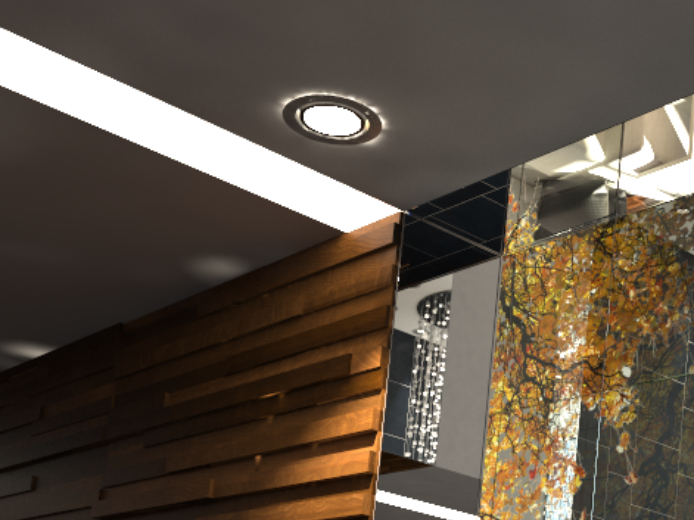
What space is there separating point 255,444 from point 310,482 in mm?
264

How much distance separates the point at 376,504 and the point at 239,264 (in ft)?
2.91

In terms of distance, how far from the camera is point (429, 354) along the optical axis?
2.90 meters

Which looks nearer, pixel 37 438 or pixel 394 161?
pixel 394 161

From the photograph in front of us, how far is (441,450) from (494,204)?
0.54 metres

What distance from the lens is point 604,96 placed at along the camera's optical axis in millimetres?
2399

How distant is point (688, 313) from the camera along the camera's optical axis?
12.5 feet

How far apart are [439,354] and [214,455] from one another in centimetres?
70

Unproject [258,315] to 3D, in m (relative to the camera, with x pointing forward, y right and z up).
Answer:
(3.28, -0.22, -0.14)

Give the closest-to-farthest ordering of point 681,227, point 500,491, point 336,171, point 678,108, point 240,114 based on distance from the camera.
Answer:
point 678,108, point 240,114, point 336,171, point 681,227, point 500,491

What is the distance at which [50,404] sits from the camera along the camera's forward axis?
4216mm

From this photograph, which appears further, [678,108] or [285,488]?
[285,488]

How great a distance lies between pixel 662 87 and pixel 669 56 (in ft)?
0.32

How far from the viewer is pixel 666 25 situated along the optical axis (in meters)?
2.18

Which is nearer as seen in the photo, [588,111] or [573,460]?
[588,111]

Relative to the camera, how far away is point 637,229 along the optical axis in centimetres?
410

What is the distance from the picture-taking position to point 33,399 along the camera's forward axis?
14.2ft

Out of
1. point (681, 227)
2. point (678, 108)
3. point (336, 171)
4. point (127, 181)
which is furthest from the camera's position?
point (681, 227)

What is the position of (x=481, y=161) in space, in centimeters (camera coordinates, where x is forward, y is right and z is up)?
(269, 27, 19)

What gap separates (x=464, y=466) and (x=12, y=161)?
1184mm

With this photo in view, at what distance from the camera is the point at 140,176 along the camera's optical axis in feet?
9.70

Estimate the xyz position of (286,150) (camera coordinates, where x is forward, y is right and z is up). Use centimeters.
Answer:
(276, -12, 21)

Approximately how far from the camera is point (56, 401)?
4183 millimetres
